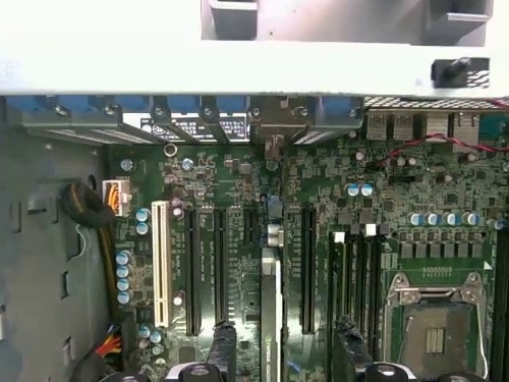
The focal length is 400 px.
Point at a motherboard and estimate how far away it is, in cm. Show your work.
Location: (370, 226)
Edge pixels: (121, 307), (497, 261)
Size in pixels = √((497 − 121)² + (307 − 261)²) = 379 px
Real size ≈ 27.5 cm
Depth = focal length × real size ÷ size in pixels = 400 × 27.5 ÷ 379 = 29.0 cm
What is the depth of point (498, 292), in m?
0.292
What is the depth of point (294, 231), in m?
0.283
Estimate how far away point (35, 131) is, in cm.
18.0
